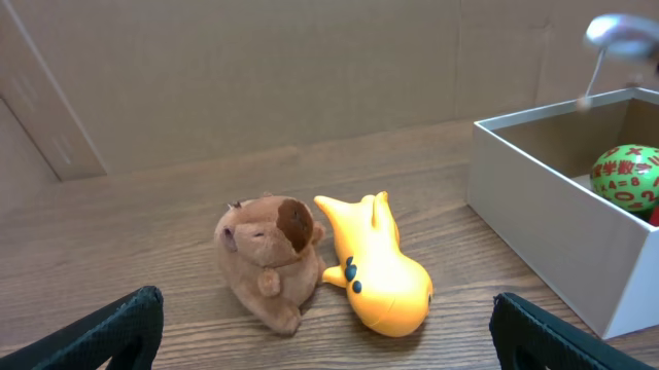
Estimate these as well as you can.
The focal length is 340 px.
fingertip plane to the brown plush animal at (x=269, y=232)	13.5 centimetres
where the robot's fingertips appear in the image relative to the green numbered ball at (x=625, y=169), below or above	Below
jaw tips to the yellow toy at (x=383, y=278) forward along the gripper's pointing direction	11.4 centimetres
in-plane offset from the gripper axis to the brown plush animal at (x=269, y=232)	Left: 4.5 centimetres, then down: 6.7 centimetres
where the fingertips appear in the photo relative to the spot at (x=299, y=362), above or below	Above
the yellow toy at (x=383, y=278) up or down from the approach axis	Down
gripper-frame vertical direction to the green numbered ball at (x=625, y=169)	Down
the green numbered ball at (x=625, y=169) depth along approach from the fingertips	21.0 centimetres
